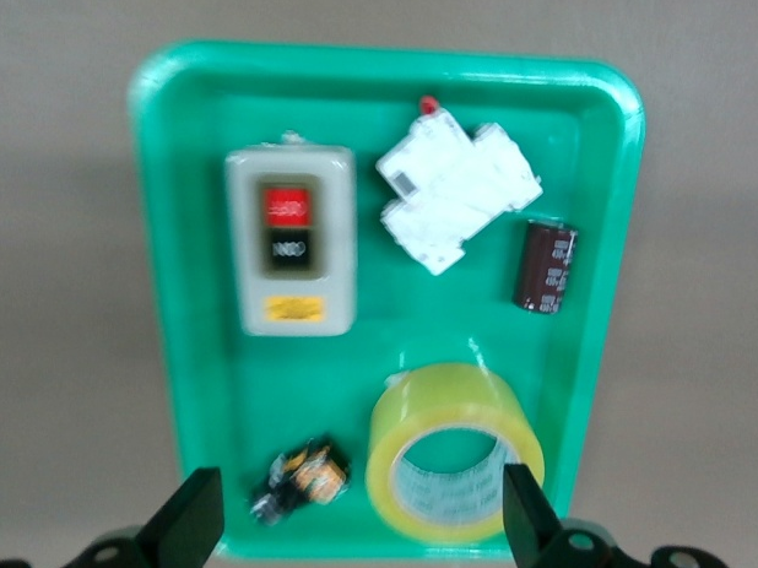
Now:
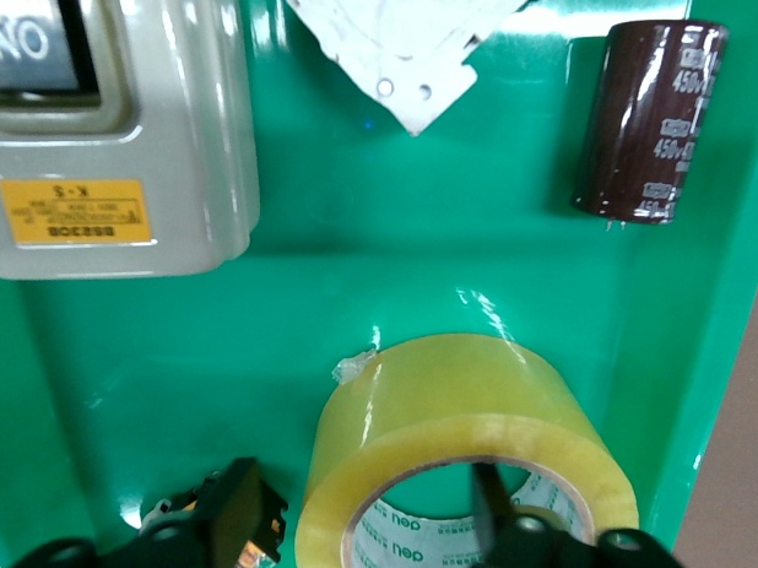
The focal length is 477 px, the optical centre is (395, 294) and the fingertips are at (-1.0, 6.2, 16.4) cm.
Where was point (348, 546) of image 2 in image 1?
[393, 472]
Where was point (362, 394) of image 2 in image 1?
[401, 393]
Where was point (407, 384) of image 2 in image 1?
[426, 387]
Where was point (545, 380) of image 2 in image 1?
[499, 387]
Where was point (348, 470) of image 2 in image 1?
[396, 430]
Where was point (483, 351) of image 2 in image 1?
[467, 371]
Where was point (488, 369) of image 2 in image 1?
[469, 380]
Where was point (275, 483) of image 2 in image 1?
[343, 447]
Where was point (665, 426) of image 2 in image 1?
[564, 415]
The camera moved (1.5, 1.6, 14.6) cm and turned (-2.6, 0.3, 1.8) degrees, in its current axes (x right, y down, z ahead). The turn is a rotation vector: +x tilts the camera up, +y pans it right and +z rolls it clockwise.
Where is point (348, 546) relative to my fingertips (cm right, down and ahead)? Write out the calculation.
In image 1: (393, 472)
Lens distortion: small
With the camera's turn undone = (393, 472) rotated by (2.6, -0.3, -1.8) degrees = (396, 448)
Disparity in y = 448 - 546 = -98 px
Pixels from centre = 448 - 294 = 154 px
Depth = (focal length * move down - pixels from centre * move ahead) / disparity = (477 * 1.6 - 154 * 14.6) / (-98) = (763.2 - 2248.4) / (-98) = -1485.2 / (-98) = 15.2 cm
Right of the camera = (x - centre x) * depth / focal length = (348 - 395) * 15.2 / 477 = -1.5 cm
Down from the camera = (y - centre y) * depth / focal length = (546 - 294) * 15.2 / 477 = 8.0 cm
Offset = (right, down, depth) - fingertips = (-1.5, 8.0, 15.2) - (-1.0, 6.2, 16.4) = (-0.5, 1.8, -1.2) cm
Between the fingers? maybe
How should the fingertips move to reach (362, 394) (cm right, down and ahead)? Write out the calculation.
In image 1: (401, 393)
Lens distortion: small
With the camera's turn undone = (401, 393) rotated by (2.6, -0.3, -1.8) degrees = (401, 370)
Disparity in x = 401 - 362 = 39 px
Pixels from centre = 401 - 395 = 6 px
Depth = (focal length * move right - pixels from centre * move ahead) / disparity = (477 * 1.5 - 6 * 14.6) / 39 = (715.5 - 87.6) / 39 = 627.9 / 39 = 16.1 cm
Right of the camera = (x - centre x) * depth / focal length = (362 - 395) * 16.1 / 477 = -1.1 cm
Down from the camera = (y - centre y) * depth / focal length = (394 - 294) * 16.1 / 477 = 3.4 cm
Offset = (right, down, depth) - fingertips = (-1.1, 3.4, 16.1) - (-1.0, 6.2, 16.4) = (-0.1, -2.8, -0.3) cm
Between the fingers? no
